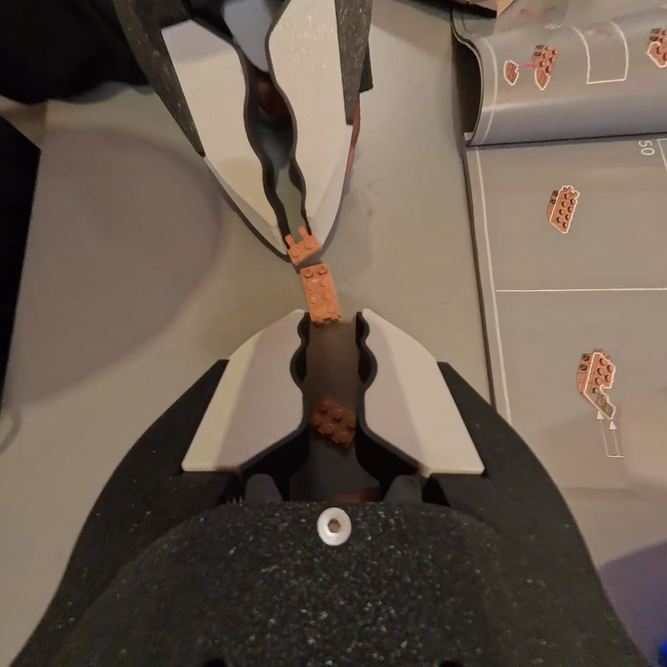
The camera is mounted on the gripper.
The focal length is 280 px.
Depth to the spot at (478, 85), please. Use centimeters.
18.5 centimeters
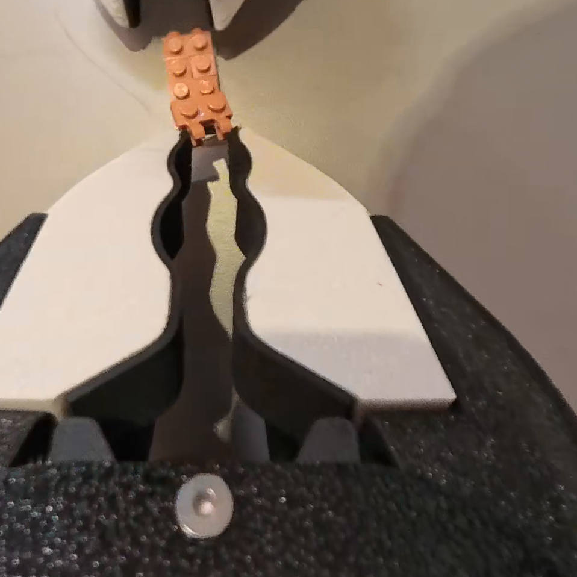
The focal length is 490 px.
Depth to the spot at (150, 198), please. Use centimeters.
9.3 centimeters
